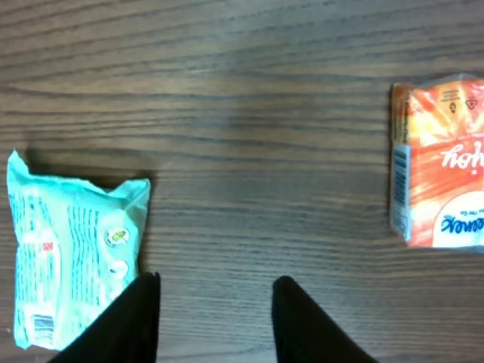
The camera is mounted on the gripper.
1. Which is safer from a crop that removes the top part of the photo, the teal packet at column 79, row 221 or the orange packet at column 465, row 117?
the teal packet
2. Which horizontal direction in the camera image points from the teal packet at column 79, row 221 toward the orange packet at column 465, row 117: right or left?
right
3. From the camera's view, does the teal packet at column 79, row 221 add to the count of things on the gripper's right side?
no
